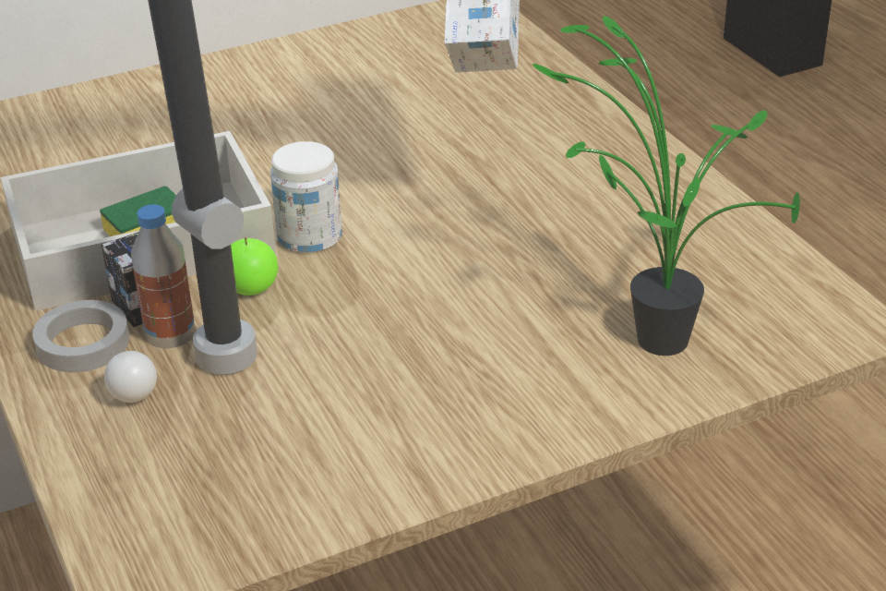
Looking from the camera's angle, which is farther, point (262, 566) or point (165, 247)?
point (165, 247)

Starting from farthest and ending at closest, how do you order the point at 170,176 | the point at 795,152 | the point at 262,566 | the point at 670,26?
the point at 670,26, the point at 795,152, the point at 170,176, the point at 262,566

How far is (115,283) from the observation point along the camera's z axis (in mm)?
1770

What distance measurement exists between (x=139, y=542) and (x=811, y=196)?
7.523 feet

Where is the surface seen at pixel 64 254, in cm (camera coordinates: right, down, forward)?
(-44.7, -4.9, 177.3)

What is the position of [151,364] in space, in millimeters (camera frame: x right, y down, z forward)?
(-319, 75, 1647)

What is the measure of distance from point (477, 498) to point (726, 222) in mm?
599

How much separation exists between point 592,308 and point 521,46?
0.691m

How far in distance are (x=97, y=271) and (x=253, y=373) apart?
0.256m

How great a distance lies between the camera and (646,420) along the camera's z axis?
5.303ft

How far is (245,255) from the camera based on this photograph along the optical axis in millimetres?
1780

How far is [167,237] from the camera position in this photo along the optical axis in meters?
1.671

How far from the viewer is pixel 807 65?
389.9cm

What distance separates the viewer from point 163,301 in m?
1.698

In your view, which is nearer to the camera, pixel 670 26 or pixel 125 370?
pixel 125 370

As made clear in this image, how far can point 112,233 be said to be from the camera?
191.0 centimetres

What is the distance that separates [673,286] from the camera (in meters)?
1.687

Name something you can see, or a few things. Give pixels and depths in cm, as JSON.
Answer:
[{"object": "jar", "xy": [305, 197], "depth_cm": 183.4}, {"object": "bottle", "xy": [161, 281], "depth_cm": 168.2}]
